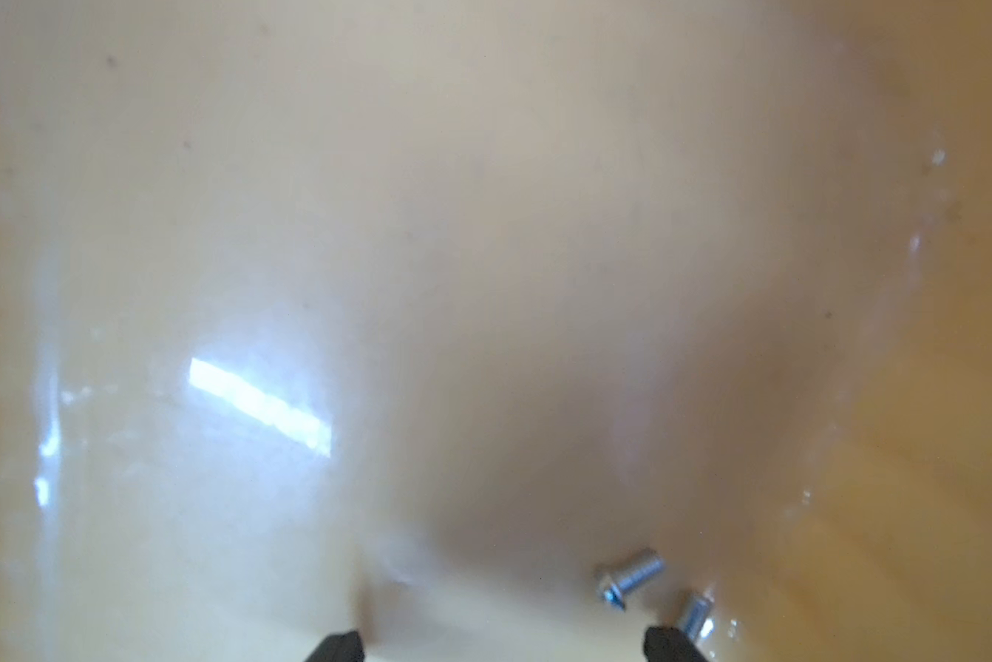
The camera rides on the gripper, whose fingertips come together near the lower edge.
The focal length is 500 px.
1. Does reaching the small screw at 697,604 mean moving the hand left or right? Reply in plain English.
In this image, the small screw at 697,604 sits on the gripper's right.
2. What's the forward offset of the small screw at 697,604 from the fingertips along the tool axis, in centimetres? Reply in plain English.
The axial distance from the jaws to the small screw at 697,604 is 1.6 cm.
